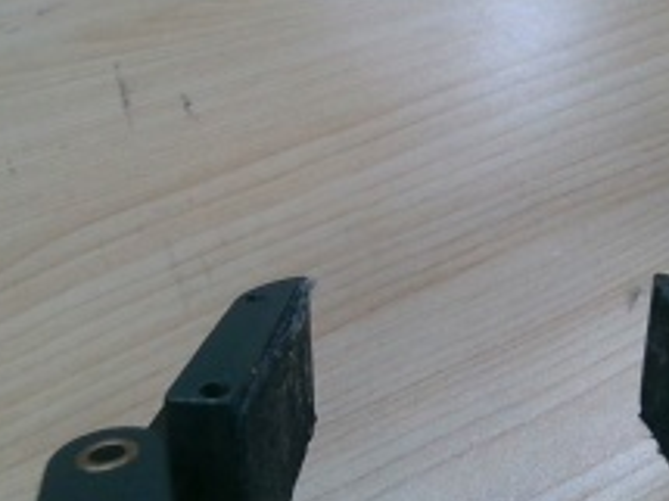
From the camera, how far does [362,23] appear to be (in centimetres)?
28.0

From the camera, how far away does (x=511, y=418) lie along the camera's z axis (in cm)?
16.5

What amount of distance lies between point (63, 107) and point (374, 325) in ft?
0.512

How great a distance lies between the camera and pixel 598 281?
0.187 metres

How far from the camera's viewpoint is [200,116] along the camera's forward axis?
0.255m

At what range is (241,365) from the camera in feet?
0.258

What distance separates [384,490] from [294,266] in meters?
0.074

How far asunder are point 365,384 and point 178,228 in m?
0.083

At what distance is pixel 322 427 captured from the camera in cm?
17.2

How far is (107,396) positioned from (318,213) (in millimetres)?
82

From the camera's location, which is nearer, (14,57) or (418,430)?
(418,430)

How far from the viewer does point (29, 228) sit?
0.230 meters

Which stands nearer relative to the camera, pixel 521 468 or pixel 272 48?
pixel 521 468

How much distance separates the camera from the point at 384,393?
17.5 cm

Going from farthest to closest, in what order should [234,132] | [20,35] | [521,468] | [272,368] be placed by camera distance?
1. [20,35]
2. [234,132]
3. [521,468]
4. [272,368]

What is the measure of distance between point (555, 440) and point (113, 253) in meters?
0.143

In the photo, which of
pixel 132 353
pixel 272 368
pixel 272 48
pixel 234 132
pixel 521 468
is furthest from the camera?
pixel 272 48

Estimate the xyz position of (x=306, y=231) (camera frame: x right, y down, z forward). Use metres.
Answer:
(-0.008, -0.006, 0.214)

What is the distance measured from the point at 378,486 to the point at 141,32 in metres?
0.217

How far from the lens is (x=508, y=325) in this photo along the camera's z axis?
0.598 feet

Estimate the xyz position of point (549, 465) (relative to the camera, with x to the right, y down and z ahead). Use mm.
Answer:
(52, 52, 156)

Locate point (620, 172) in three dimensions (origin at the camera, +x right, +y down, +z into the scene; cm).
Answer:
(9.3, -2.5, 21.2)

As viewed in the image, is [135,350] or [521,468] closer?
[521,468]
